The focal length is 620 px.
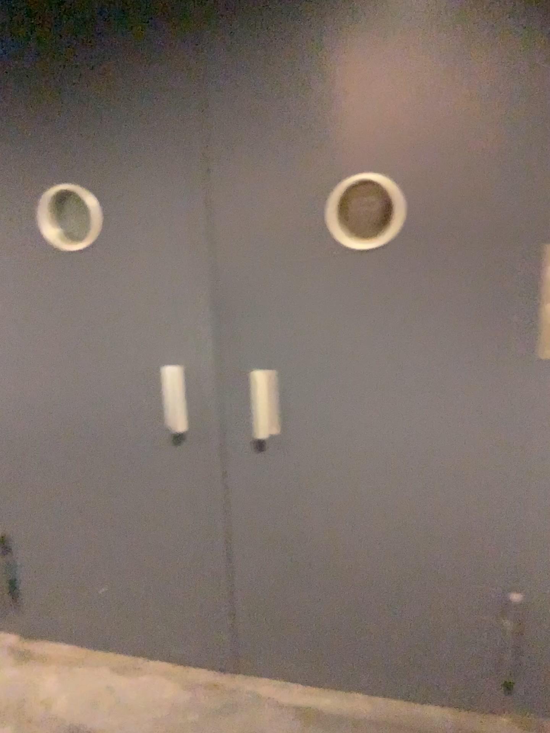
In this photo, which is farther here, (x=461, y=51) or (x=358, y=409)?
(x=358, y=409)

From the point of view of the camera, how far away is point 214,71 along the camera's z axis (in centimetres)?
166

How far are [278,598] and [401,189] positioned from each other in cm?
135

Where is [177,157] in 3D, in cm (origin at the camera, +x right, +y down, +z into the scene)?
(-27, -57, 174)

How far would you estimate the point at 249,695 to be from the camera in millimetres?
2016

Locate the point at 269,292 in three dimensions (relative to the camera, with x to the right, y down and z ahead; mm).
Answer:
(-13, -191, 1780)

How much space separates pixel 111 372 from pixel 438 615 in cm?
127

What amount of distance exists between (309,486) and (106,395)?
719mm

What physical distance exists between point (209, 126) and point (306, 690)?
1.79 meters

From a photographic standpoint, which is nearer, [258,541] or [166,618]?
[258,541]

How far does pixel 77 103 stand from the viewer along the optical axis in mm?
1777

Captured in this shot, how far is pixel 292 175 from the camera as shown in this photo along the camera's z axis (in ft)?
5.51

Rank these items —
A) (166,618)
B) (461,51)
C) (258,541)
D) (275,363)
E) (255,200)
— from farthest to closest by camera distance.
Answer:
(166,618), (258,541), (275,363), (255,200), (461,51)

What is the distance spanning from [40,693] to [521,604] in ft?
5.19

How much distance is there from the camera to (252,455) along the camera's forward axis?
193 centimetres

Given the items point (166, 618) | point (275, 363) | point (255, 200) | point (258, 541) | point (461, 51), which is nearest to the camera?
point (461, 51)

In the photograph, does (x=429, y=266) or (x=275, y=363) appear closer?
(x=429, y=266)

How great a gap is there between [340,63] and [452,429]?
3.35 ft

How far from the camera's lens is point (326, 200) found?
1.66 metres

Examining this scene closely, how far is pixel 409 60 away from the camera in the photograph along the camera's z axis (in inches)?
60.2

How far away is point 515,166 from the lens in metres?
1.53

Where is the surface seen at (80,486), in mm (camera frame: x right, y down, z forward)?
(-663, 439, 2117)

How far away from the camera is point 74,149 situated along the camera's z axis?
1.81 metres
